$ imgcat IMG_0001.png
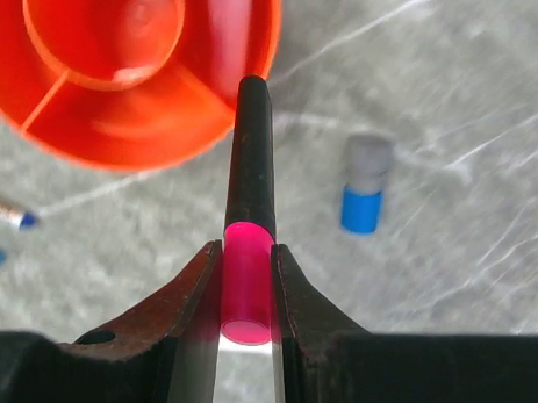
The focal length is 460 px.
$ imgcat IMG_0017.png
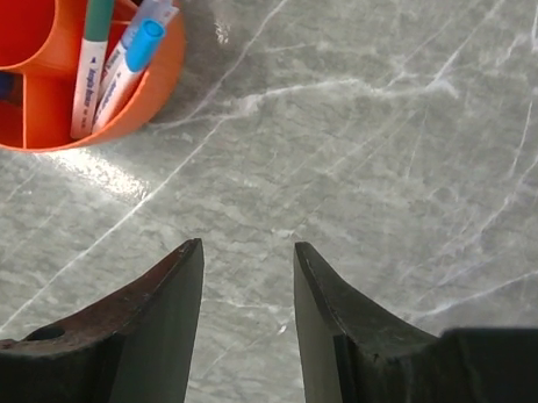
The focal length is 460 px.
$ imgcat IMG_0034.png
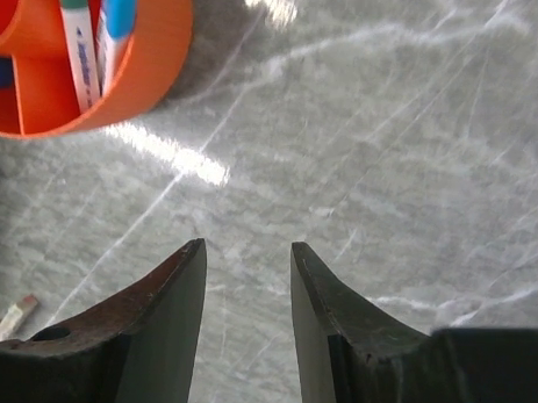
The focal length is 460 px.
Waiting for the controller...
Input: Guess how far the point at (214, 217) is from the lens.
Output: 0.343 m
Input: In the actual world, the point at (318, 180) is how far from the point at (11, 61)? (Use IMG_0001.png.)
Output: 0.210 m
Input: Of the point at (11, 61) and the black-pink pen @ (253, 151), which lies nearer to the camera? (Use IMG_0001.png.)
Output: the black-pink pen @ (253, 151)
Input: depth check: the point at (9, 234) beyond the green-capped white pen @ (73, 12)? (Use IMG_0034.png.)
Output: yes
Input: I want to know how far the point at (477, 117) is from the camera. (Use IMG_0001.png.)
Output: 0.329 m
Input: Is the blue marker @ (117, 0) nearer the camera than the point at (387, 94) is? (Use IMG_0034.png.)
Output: yes
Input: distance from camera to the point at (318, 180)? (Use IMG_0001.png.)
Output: 0.339 m
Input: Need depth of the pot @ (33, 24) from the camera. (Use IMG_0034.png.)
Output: 0.213 m
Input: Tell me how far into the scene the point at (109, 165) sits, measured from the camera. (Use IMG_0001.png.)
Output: 0.229 m
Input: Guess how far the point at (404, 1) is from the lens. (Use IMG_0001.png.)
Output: 0.297 m
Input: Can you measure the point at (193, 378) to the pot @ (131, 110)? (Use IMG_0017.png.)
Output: 0.251 m
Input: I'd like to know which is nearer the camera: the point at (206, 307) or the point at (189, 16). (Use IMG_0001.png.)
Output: the point at (206, 307)
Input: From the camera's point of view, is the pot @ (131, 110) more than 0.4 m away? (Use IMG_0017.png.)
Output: no
